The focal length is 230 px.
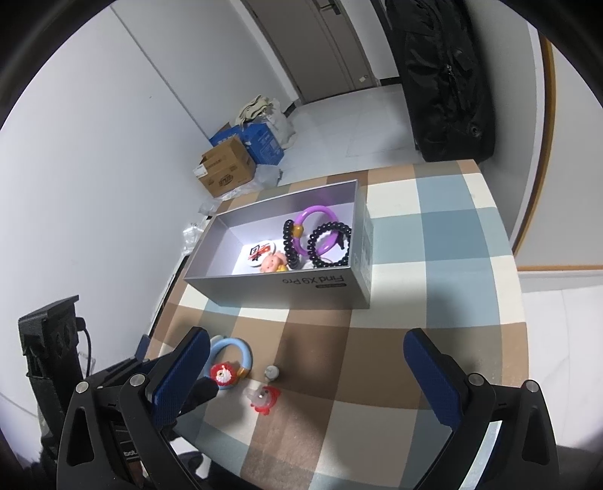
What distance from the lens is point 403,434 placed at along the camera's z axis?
4.64 inches

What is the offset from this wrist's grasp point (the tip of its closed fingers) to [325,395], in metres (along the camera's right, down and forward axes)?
(0.012, 0.067, 0.030)

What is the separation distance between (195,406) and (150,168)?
3.786ft

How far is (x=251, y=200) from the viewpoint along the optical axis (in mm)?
384

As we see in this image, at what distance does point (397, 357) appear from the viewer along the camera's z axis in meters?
0.155

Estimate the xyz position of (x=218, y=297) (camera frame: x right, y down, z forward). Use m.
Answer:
(-0.098, 0.038, 0.239)

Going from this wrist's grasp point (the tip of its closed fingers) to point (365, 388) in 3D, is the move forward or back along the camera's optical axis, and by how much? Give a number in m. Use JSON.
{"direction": "forward", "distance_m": 0.021}

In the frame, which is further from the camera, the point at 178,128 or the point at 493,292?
the point at 178,128

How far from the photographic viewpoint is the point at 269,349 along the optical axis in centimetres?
20.5

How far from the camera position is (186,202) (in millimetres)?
1084

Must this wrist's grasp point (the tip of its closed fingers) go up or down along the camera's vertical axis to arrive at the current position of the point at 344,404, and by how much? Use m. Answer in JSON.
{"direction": "down", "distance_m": 0.070}

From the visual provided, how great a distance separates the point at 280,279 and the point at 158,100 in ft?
4.412

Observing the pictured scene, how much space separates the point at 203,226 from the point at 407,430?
1154mm

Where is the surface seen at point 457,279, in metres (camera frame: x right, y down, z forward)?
(0.125, 0.014, 0.166)

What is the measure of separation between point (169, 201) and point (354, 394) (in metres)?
1.181

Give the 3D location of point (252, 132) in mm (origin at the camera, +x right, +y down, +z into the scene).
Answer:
(-322, -757, 1180)

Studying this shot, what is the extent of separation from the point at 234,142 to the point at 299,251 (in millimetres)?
1074

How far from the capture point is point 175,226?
3.387 feet

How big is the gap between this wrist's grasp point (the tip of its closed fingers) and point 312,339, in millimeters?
72

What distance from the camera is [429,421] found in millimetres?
115

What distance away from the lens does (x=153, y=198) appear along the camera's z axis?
0.911 meters

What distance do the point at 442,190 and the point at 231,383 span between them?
298mm

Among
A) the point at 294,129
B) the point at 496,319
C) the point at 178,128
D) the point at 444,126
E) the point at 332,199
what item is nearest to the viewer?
the point at 496,319

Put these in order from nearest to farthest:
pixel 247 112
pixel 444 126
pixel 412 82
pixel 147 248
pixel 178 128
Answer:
pixel 412 82 < pixel 444 126 < pixel 147 248 < pixel 178 128 < pixel 247 112

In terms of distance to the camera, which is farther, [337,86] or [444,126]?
[337,86]

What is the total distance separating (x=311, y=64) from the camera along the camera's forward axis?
170.3cm

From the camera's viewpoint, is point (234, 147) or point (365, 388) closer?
point (365, 388)
